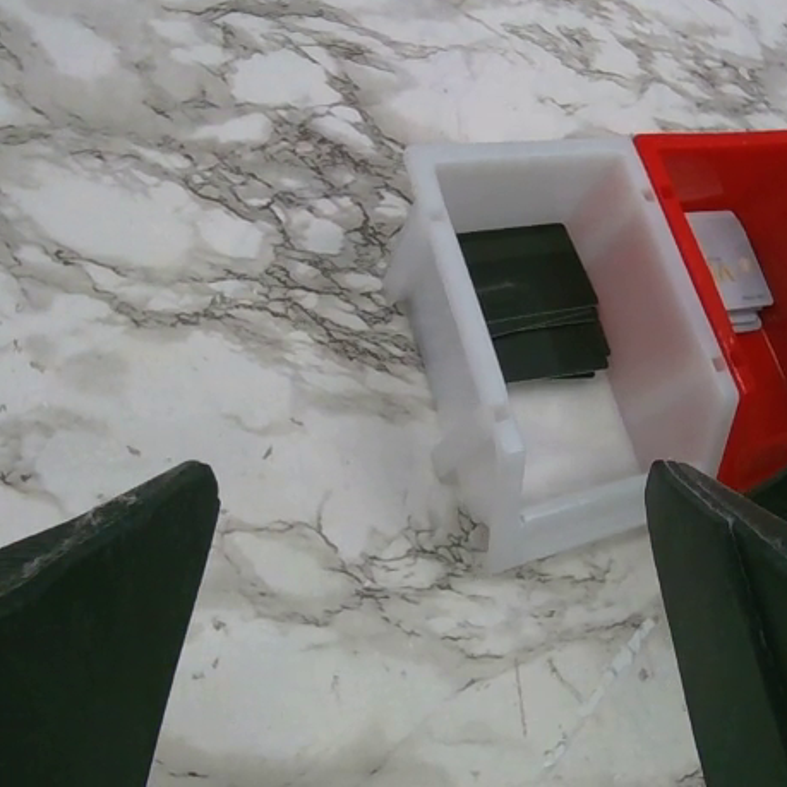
Q: Moving the white bin at (546, 451) which way, right or left, would make it less off-centre in the picture?
[a] right
[b] left
A: b
Q: Sorting the image centre and the white bin at (546, 451) by x ascending, which comes first, the object or the centre?
[a] the object
[b] the centre
A: b
